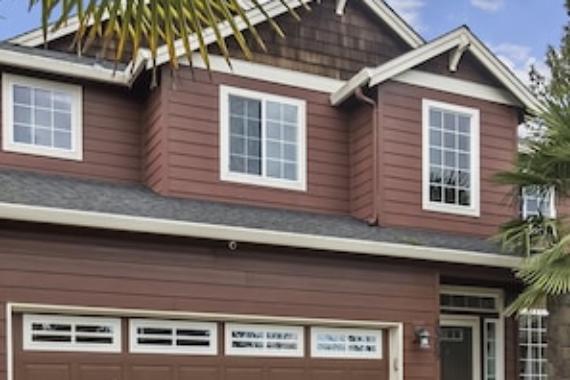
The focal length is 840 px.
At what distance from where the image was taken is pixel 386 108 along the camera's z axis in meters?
12.4

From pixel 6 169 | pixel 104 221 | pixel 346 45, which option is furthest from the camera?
pixel 346 45

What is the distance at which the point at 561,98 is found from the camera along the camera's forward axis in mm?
11396

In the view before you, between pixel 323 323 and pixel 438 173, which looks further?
pixel 438 173

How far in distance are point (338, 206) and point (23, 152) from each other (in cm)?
462

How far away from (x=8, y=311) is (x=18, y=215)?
107cm

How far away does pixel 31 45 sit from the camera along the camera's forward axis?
494 inches

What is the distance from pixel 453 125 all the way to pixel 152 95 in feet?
15.1

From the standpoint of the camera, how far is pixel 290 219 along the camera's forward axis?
1150cm

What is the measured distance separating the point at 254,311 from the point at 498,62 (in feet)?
19.1

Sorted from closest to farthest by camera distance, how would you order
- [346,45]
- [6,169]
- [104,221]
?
[104,221], [6,169], [346,45]

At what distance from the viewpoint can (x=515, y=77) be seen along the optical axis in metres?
13.2

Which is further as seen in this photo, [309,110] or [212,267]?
[309,110]

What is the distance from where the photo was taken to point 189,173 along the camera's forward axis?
11669 millimetres

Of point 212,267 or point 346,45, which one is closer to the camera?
point 212,267

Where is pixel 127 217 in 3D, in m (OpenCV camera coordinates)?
(-1.78, 0.32, 9.46)

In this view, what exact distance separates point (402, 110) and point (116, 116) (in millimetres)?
4192

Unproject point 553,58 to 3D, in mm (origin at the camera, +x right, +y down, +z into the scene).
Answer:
(8538, -4150, 26891)

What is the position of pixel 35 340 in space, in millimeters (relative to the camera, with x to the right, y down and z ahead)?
(-2777, 1679, 9209)

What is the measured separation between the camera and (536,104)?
13.1 m

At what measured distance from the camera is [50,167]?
1154 centimetres

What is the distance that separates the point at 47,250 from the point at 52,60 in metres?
3.33

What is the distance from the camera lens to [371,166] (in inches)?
491
